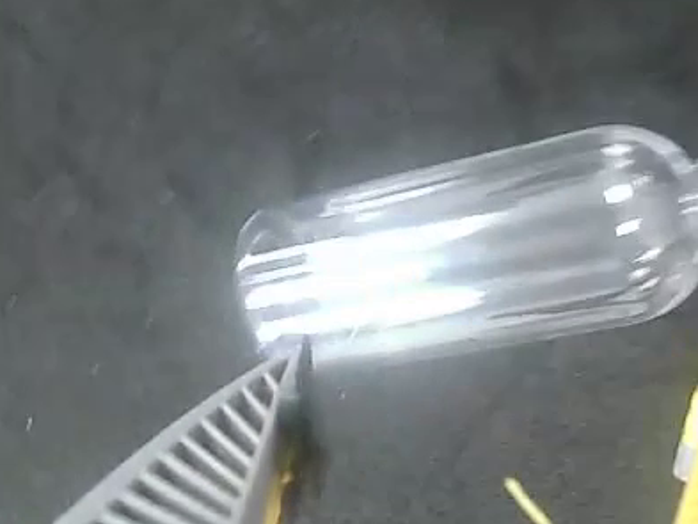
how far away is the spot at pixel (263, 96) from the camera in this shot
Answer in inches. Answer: 8.4 inches
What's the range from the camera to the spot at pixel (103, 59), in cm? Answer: 22.7 centimetres
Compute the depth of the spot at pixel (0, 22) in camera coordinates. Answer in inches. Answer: 9.2 inches
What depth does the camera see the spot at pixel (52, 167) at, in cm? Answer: 24.6 centimetres
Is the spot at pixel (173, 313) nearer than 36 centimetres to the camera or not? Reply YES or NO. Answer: YES
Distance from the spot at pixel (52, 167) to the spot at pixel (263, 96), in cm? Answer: 7.5 centimetres
